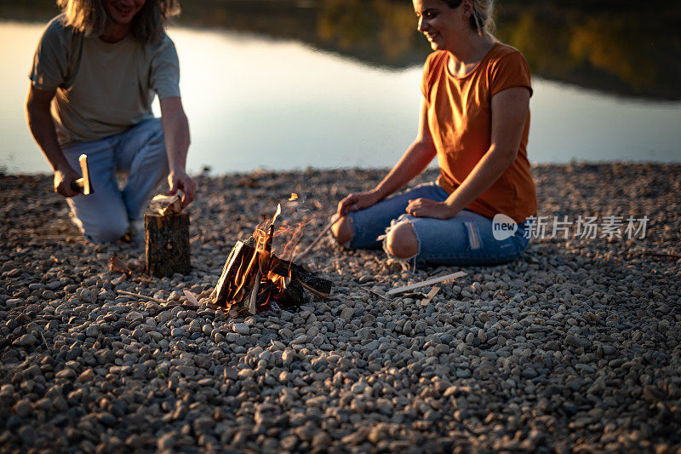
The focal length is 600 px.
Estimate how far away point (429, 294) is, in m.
3.097
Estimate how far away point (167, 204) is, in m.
3.252
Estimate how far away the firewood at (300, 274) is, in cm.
299.4
